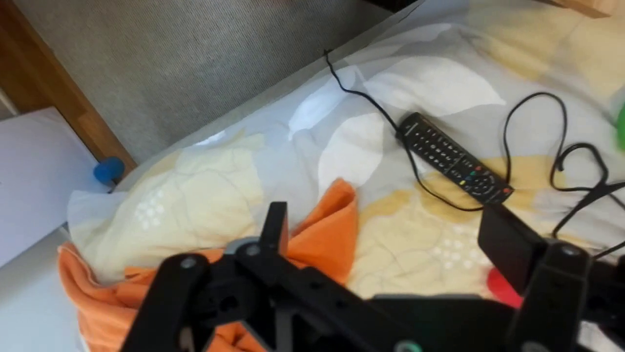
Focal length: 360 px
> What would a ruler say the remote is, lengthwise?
Approx. 211 millimeters
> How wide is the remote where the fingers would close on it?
Approx. 50 millimeters
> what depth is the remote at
Approx. 549 millimeters
